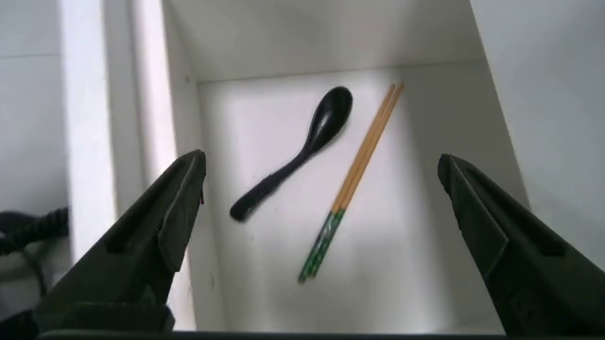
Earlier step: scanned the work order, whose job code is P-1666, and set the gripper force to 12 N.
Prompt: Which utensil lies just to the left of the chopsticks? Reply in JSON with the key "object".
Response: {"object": "black spoon"}

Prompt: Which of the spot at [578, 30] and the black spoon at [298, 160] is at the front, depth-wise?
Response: the spot at [578, 30]

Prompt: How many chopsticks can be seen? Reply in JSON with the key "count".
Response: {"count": 2}

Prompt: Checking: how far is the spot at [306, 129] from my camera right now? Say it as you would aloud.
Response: three hundred twenty-four millimetres

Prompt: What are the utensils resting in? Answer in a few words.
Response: A white drawer or box

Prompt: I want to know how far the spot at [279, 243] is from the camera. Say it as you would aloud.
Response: three hundred millimetres

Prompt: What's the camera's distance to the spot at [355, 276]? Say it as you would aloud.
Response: three hundred millimetres

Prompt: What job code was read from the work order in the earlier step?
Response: The job code was P-1666.

